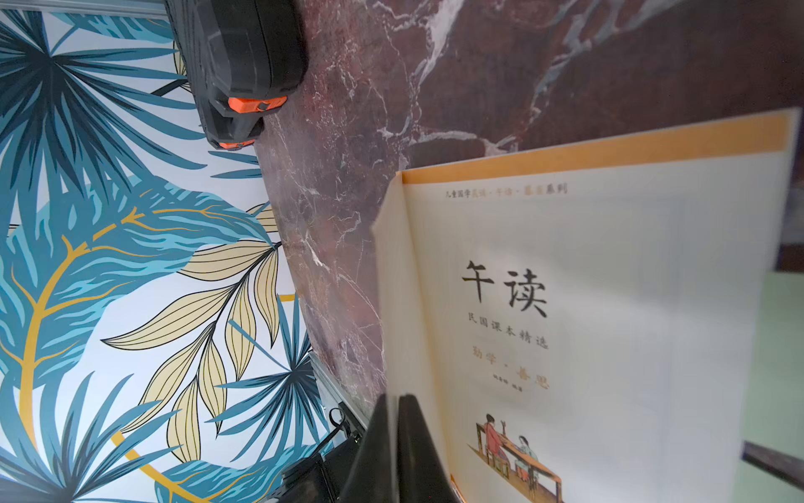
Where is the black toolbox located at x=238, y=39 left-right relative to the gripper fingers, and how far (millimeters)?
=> Probably 127 millimeters to the left.
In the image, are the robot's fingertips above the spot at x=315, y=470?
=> Yes.
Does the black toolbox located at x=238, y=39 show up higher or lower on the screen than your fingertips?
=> The black toolbox located at x=238, y=39 is higher in the image.
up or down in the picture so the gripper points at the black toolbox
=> Up from the camera's view.
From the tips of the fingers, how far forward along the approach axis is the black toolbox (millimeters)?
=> Approx. 205 millimeters.
